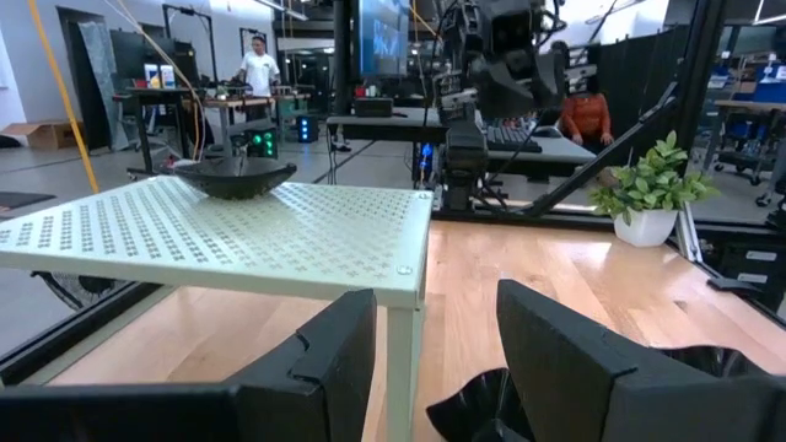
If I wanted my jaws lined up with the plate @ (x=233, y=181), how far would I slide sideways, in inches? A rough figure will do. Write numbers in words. left: six inches
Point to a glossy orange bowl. glossy orange bowl not found
